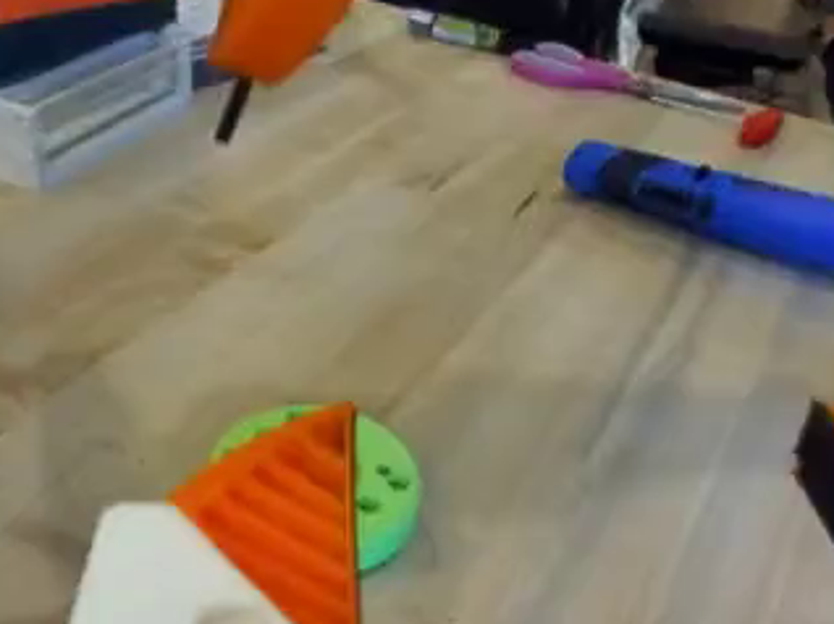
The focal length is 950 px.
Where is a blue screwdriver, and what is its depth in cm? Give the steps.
Pixel: (793, 224)
Edge pixels: (731, 243), (747, 180)
Size in pixels = √((747 - 731)² + (243 - 180)²) = 65 px
Real size ≈ 4.1 cm
Depth = focal length · real size / size in pixels = 950 · 4.1 / 65 = 59.9 cm
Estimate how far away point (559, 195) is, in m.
0.67
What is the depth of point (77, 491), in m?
0.40
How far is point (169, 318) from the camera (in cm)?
50.5
